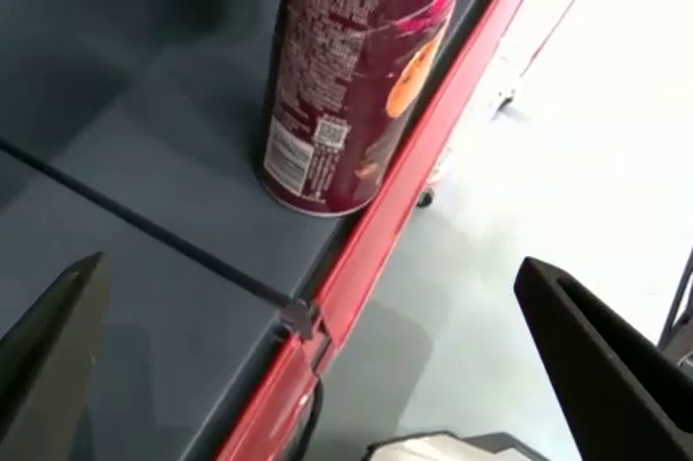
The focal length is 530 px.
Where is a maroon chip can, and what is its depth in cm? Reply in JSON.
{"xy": [354, 55], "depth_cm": 18.0}
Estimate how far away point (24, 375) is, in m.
0.088
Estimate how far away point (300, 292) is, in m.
0.246
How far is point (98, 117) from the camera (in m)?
0.277
